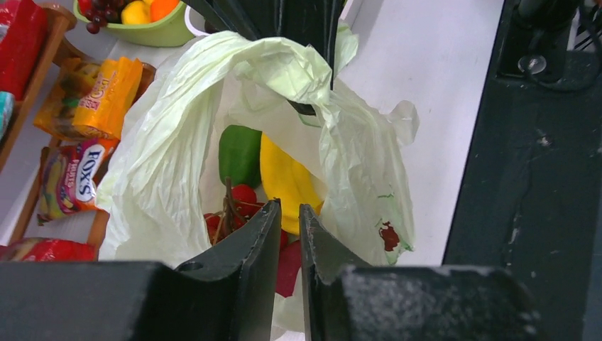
Input: What depth does the camera see point 571,299 at?
[1] 18 centimetres
[2] 31 centimetres
[3] 10 centimetres
Output: 2
Input: farther from camera: point 194,204 than point 483,60?
[1] Yes
[2] No
Output: 2
Input: I want the one farther from the camera, point 351,117 or point 577,106.
[1] point 577,106
[2] point 351,117
Output: 1
